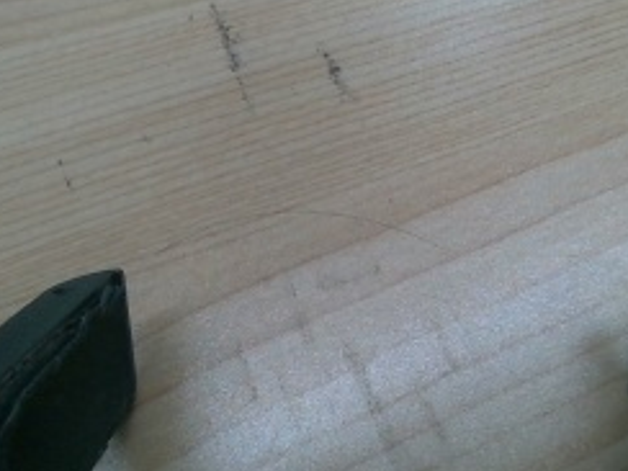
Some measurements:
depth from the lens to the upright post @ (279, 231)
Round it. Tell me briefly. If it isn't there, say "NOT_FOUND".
NOT_FOUND
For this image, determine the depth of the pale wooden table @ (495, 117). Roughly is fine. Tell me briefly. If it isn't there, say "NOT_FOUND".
123 mm, roughly.
